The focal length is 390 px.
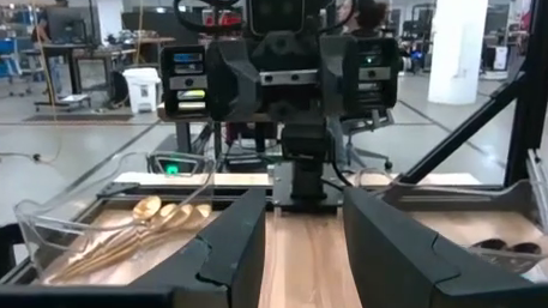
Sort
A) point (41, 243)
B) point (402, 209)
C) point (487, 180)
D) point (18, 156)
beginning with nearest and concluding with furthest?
point (41, 243) → point (402, 209) → point (487, 180) → point (18, 156)

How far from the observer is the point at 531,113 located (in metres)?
0.626

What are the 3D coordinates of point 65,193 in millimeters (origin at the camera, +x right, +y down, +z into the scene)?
(-1554, 294, 2881)

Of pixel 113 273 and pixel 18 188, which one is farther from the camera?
pixel 18 188

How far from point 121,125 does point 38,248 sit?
464.3 cm

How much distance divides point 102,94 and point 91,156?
204.4 cm

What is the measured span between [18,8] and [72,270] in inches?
227.33

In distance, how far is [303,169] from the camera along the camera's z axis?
0.681 metres

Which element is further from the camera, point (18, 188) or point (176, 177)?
point (18, 188)

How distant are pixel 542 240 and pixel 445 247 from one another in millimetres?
639

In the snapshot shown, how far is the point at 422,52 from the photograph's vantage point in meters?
5.212

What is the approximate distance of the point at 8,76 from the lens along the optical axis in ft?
17.610

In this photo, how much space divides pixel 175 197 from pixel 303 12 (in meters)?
0.478

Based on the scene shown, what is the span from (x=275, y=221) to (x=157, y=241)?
19.0cm

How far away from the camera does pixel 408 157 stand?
134.93 inches

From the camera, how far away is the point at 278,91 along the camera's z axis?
30.9 centimetres

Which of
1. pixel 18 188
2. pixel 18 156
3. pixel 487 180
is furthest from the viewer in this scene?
pixel 18 156

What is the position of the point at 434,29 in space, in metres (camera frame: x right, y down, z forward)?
(2.070, -1.607, 4.923)

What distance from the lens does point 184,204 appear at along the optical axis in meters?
0.594

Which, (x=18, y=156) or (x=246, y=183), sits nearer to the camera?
(x=246, y=183)

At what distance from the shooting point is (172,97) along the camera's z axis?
30.0cm

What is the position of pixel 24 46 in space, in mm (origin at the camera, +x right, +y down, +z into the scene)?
(-3417, -1478, 5198)

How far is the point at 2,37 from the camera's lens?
199.82 inches
